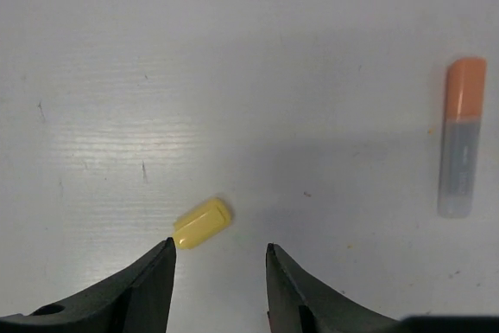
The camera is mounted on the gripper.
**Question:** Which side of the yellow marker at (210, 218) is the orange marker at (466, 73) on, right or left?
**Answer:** Right

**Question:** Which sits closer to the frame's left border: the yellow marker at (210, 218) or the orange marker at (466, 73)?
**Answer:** The yellow marker

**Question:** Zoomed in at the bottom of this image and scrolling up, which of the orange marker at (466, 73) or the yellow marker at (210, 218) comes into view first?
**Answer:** The yellow marker

